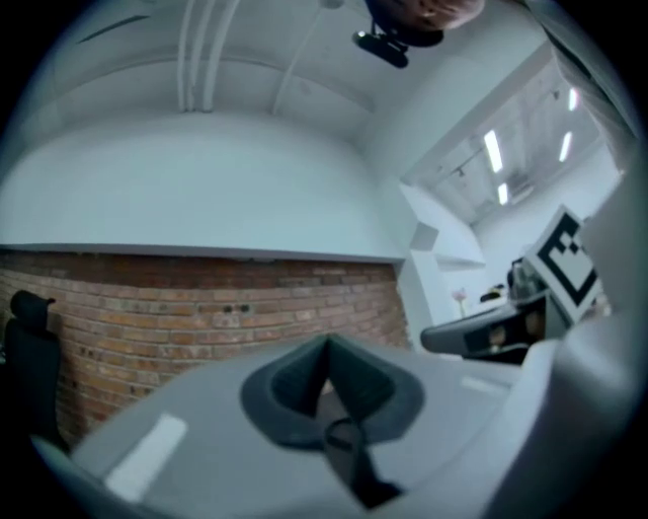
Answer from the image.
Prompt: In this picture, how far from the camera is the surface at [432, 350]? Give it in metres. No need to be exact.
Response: 0.13 metres

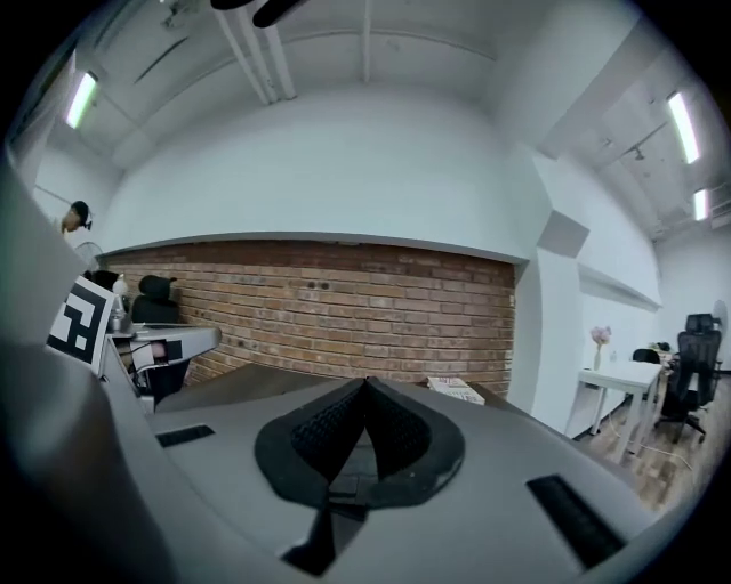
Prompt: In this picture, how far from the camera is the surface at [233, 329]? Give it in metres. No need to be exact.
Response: 0.82 metres

